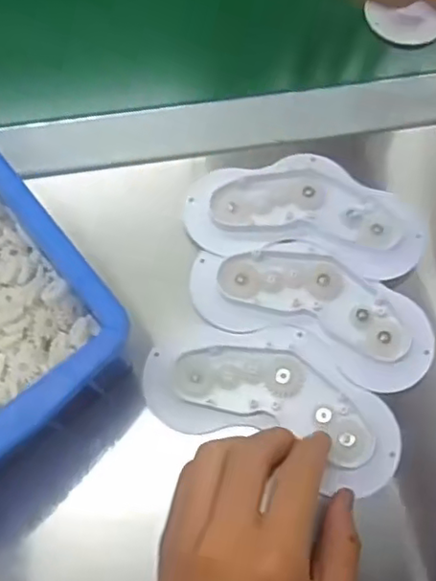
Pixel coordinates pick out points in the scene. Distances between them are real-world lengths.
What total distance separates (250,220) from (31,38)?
274 mm

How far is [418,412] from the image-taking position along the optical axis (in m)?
0.557

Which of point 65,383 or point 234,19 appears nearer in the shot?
point 65,383

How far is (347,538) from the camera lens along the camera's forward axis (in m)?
0.302

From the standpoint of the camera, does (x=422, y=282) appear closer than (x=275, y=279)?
No

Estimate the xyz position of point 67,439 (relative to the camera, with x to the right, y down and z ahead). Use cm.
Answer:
(-8.8, 8.8, 37.0)

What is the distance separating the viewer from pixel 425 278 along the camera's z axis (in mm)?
573

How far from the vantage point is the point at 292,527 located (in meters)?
0.274

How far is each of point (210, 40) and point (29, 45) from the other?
0.166 m

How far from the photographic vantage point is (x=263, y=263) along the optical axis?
38.0 cm

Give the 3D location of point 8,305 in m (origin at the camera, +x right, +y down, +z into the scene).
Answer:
(-0.116, 0.009, 0.351)

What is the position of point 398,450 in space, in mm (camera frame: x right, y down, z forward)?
(102, 91, 343)

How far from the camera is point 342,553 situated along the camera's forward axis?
0.298 meters

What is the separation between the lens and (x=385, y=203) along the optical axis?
39.0cm

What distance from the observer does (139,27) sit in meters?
0.564

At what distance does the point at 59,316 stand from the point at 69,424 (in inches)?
2.81

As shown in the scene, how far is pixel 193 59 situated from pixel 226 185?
0.798ft

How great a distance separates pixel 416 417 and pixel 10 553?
1.043 metres

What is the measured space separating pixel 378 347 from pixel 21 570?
3.970 feet

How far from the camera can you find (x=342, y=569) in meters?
0.295

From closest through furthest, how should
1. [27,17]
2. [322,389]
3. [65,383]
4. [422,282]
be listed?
1. [65,383]
2. [322,389]
3. [27,17]
4. [422,282]

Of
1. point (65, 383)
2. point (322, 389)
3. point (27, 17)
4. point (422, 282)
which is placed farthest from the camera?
point (422, 282)

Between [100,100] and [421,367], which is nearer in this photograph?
[421,367]
